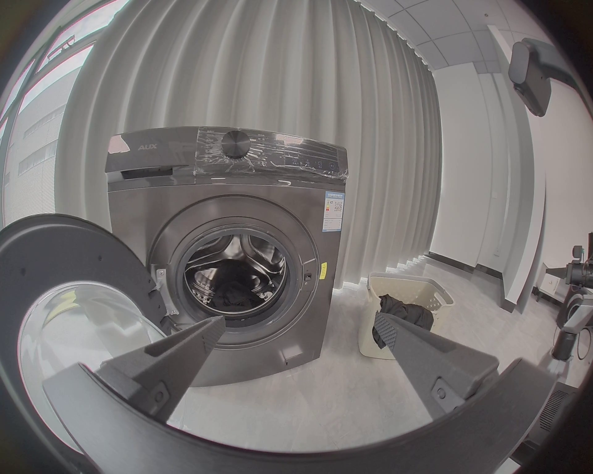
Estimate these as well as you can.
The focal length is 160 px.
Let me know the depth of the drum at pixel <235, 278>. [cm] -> 69
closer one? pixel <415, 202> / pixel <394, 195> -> pixel <394, 195>
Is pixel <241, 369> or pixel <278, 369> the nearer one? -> pixel <241, 369>
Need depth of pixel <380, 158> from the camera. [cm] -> 104
